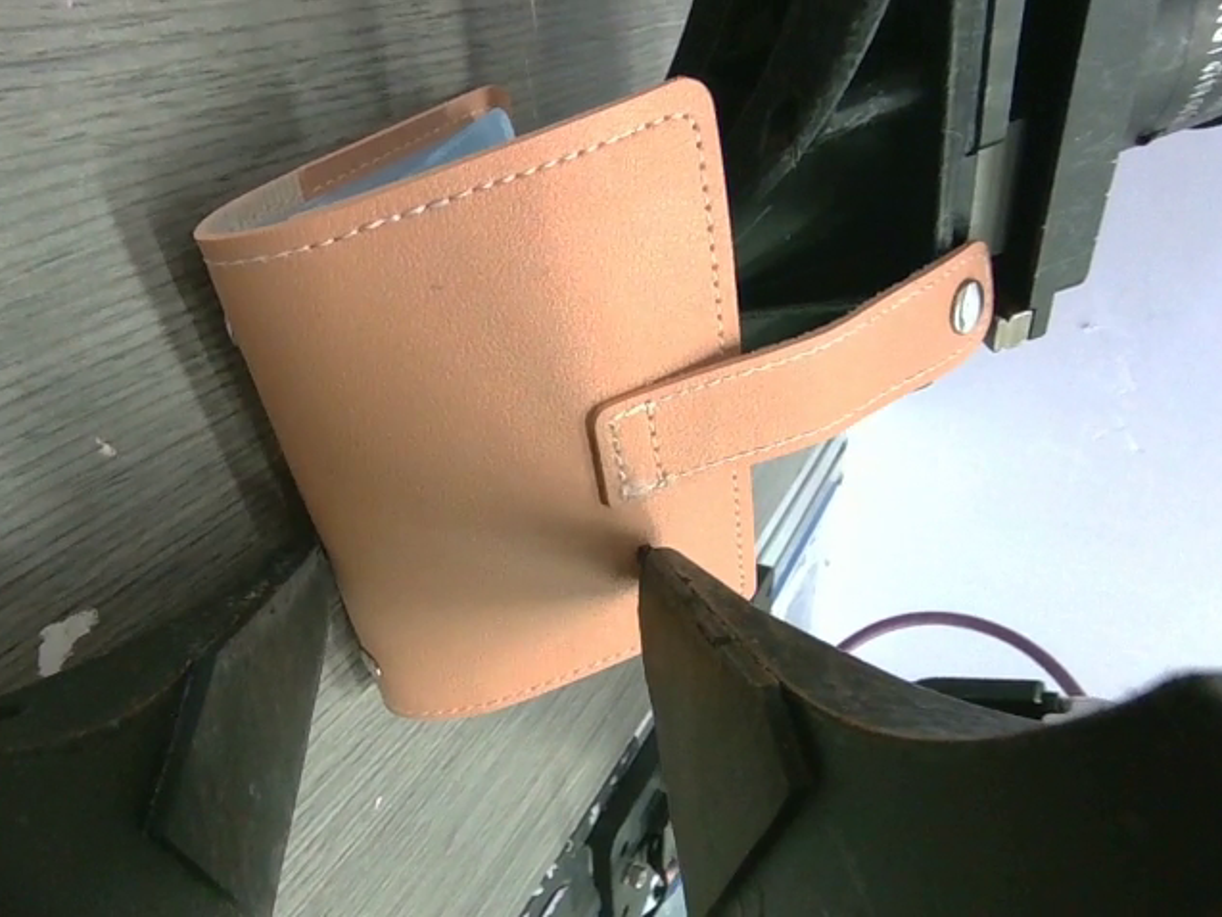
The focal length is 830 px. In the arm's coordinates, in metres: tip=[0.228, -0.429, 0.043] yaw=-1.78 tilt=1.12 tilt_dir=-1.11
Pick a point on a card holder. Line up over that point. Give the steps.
Card holder: at (524, 409)
Where the gripper would land: (478, 561)
Error right in the picture ≈ -0.012 m (as if seen from straight overhead; perspective puts the point's pixel right of the landing spot)
Error up in the picture ≈ 0.031 m
Picture right, in the arm's axes = (cos(yaw), sin(yaw)) = (cos(-1.78), sin(-1.78)) = (-0.208, -0.978)
Picture up, in the arm's axes = (-sin(yaw), cos(yaw)) = (0.978, -0.208)
Move = error right · picture right + error up · picture up = -0.012 · (-0.208, -0.978) + 0.031 · (0.978, -0.208) = (0.033, 0.005) m
Goal = tip + move = (0.228, -0.429) + (0.033, 0.005) = (0.261, -0.424) m
Length of the move = √(0.033² + 0.005²) = 0.033 m
Lined up already (within 0.02 m)? 0.033 ≥ 0.02, so no
